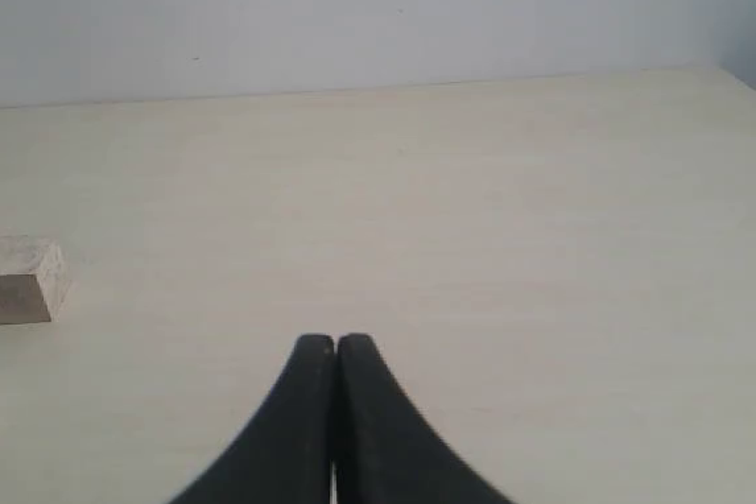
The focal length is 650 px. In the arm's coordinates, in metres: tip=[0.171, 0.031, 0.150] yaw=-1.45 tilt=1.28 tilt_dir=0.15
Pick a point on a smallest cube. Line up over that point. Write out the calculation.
Smallest cube: pixel (20, 277)
Where the gripper would land: below the image
Offset right in the image: about -0.192 m
Offset up in the image: about 0.204 m
Image right, in the arm's axes = (cos(yaw), sin(yaw)) = (cos(-1.45), sin(-1.45)) = (0.121, -0.993)
Image up, in the arm's axes = (-sin(yaw), cos(yaw)) = (0.993, 0.121)
Move = offset right * image right + offset up * image up = -0.192 * (0.121, -0.993) + 0.204 * (0.993, 0.121) = (0.179, 0.215) m
Goal = tip + move = (0.171, 0.031) + (0.179, 0.215) = (0.350, 0.246) m
Distance to move = sqrt(0.179^2 + 0.215^2) = 0.280 m
Lined up before moving (within 0.02 m)? 0.280 >= 0.02, so no
